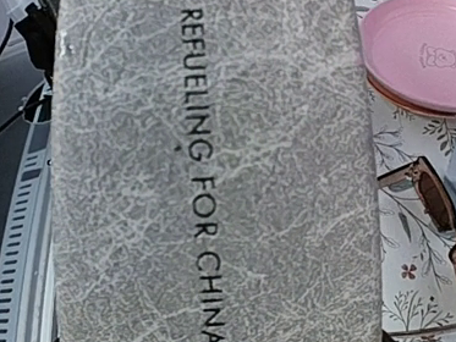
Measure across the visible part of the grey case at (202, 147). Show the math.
Actual size: about 6.1 cm
Edges: (53, 149), (371, 145)
Apparent size = sqrt((371 - 53)^2 + (149 - 145)^2) = 318 px
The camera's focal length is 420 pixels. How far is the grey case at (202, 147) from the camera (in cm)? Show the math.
Depth = focal length * actual size / apparent size = 420 * 6.1 / 318 = 8.1 cm
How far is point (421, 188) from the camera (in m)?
0.34
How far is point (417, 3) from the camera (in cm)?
46.0
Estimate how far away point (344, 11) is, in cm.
8.0
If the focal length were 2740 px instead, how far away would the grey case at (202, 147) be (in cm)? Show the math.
Depth = focal length * actual size / apparent size = 2740 * 6.1 / 318 = 52.6 cm
